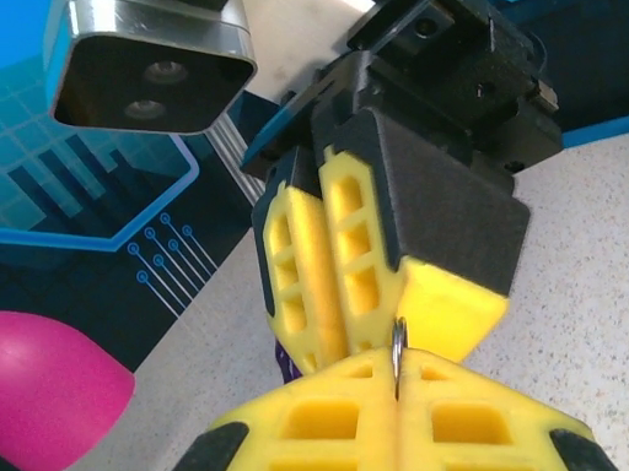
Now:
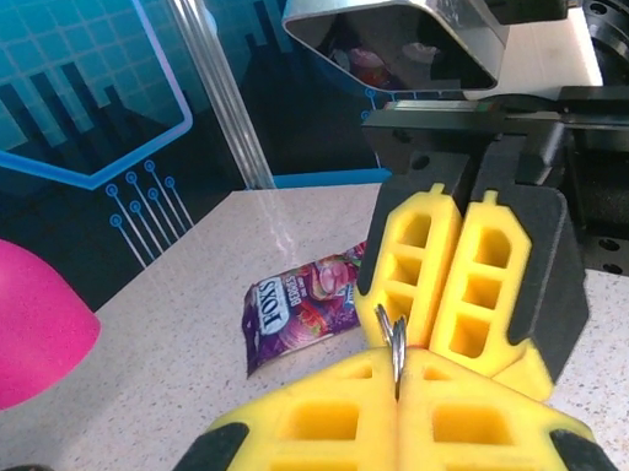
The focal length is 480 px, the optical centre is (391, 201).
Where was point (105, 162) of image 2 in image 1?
[122, 223]
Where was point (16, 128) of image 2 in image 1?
[34, 206]
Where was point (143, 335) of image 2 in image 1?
[184, 382]
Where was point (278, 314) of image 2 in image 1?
hidden
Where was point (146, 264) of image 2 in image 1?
[179, 313]
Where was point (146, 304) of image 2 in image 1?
[184, 352]
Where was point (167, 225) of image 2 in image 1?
[192, 272]
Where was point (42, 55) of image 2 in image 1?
[46, 134]
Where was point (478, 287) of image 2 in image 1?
moved
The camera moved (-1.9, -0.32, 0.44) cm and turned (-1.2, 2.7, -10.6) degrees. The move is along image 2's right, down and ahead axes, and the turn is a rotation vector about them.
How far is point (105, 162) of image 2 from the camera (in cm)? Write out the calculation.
In image 1: (122, 223)
Lens distortion: small
Without the rotation = (122, 223) rotated by (1.2, -2.7, 10.6) degrees = (93, 160)
Parallax in x = 93 - 105 = -12 px
Pixels from centre = 93 - 391 = -298 px
Depth = (focal length × move right - pixels from centre × move ahead) / parallax = (480 × (-1.9) - (-298) × 0.44) / (-12) = (-912 - (-131.12)) / (-12) = -780.88 / (-12) = 65.1 cm
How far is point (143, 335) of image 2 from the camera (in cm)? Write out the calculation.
In image 1: (184, 382)
Lens distortion: small
Without the rotation = (184, 382) rotated by (1.2, -2.7, 10.6) degrees = (129, 331)
Parallax in x = 129 - 143 = -14 px
Pixels from centre = 129 - 391 = -262 px
Depth = (focal length × move right - pixels from centre × move ahead) / parallax = (480 × (-1.9) - (-262) × 0.44) / (-14) = (-912 - (-115.28)) / (-14) = -796.72 / (-14) = 56.9 cm
